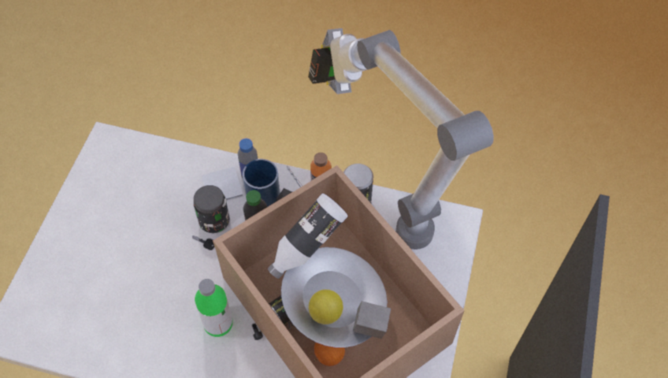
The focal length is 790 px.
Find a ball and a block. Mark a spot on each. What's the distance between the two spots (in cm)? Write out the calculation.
Ball: at (325, 306), depth ≈ 148.0 cm
Block: at (372, 320), depth ≈ 149.0 cm
Gap in the image plane ≈ 9.1 cm
Depth gap = 149.0 − 148.0 = 1.0 cm
Straight-line distance = √(gap in the image plane² + depth gap²) = √(9.1² + 1.0²) = 9.2 cm
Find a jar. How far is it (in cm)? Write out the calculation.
Location: (211, 209)
Opposite edges: (195, 213), (226, 205)
Apparent span = √((226 − 195)² + (213 − 205)²) = 32 px
Physical span ≈ 6.8 cm
Depth = focal length × physical span ÷ apparent span = 790 × 6.8 ÷ 32 = 167.9 cm
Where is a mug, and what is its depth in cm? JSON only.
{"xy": [261, 178], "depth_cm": 181.5}
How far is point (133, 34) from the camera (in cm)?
316.7
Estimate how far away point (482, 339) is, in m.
2.495
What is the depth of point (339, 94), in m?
3.008
